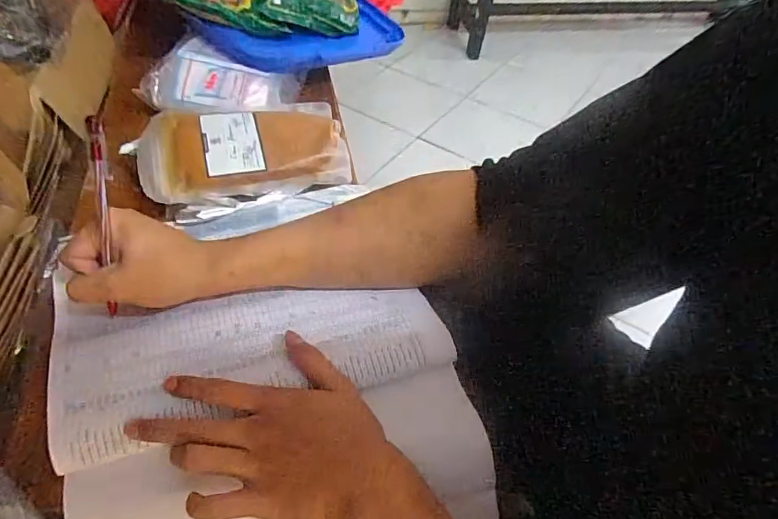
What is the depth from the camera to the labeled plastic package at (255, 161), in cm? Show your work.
Opposite edges: (136, 164), (342, 138)
Physical size across the view ~ 22.3 cm
Size in the image = sqrt((342 - 136)**2 + (164 - 138)**2) = 208 px
Focal length ~ 480 px
Depth = focal length * physical size / size in the image = 480 * 22.3 / 208 = 51.5 cm
